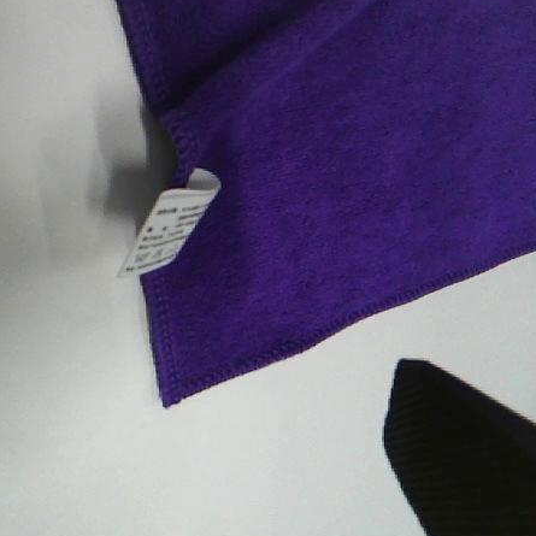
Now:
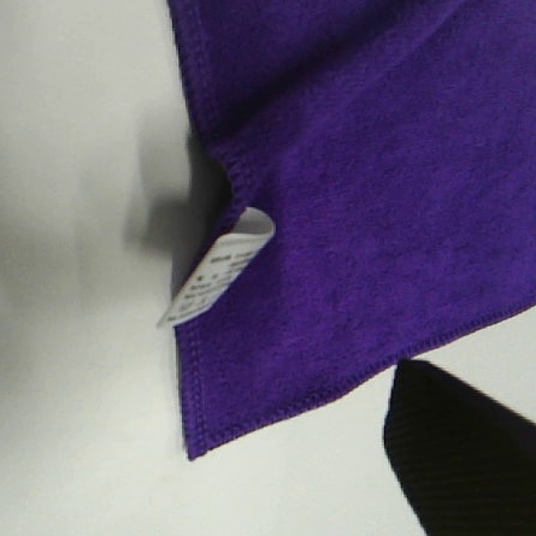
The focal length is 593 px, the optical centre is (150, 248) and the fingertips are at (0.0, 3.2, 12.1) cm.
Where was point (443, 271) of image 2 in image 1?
[403, 230]
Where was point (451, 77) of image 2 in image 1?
[392, 47]
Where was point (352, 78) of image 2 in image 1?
[286, 49]
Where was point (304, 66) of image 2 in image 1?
[243, 41]
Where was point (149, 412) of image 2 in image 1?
[124, 363]
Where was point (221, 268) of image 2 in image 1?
[169, 220]
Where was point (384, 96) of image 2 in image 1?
[328, 67]
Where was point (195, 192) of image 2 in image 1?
[153, 160]
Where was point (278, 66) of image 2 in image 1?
[220, 42]
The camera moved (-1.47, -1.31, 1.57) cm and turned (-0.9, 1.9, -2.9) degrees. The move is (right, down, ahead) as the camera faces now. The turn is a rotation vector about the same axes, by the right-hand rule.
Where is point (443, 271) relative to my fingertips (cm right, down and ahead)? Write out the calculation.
Match in image 1: (403, 230)
Lens distortion: small
Without the rotation = (403, 230) rotated by (0.9, -1.9, 2.9) degrees = (381, 233)
Disparity in x = 381 − 443 = -62 px
Pixels from centre = 381 − 150 = 231 px
Depth = (focal length × move right − pixels from centre × move ahead) ÷ disparity = (593 × (-1.47) − 231 × 1.57) ÷ (-62) = (-871.71 − 362.67) ÷ (-62) = -1234.38 ÷ (-62) = 19.9 cm
Right of the camera = (x − centre x) × depth ÷ focal length = (443 − 150) × 19.9 ÷ 593 = 9.8 cm
Down from the camera = (y − centre y) × depth ÷ focal length = (271 − 248) × 19.9 ÷ 593 = 0.8 cm
From the fingertips = (right, down, depth) − fingertips = (9.8, 0.8, 19.9) − (0.0, 3.2, 12.1) = (9.8, -2.4, 7.8) cm
Between the fingers? no
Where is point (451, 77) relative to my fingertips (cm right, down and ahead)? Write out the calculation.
Match in image 1: (392, 47)
Lens distortion: small
Without the rotation = (392, 47) rotated by (0.9, -1.9, 2.9) degrees = (381, 51)
Disparity in x = 381 − 451 = -70 px
Pixels from centre = 381 − 150 = 231 px
Depth = (focal length × move right − pixels from centre × move ahead) ÷ disparity = (593 × (-1.47) − 231 × 1.57) ÷ (-70) = (-871.71 − 362.67) ÷ (-70) = -1234.38 ÷ (-70) = 17.6 cm
Right of the camera = (x − centre x) × depth ÷ focal length = (451 − 150) × 17.6 ÷ 593 = 8.9 cm
Down from the camera = (y − centre y) × depth ÷ focal length = (77 − 248) × 17.6 ÷ 593 = -5.1 cm
From the fingertips = (right, down, depth) − fingertips = (8.9, -5.1, 17.6) − (0.0, 3.2, 12.1) = (8.9, -8.3, 5.5) cm
Between the fingers? no
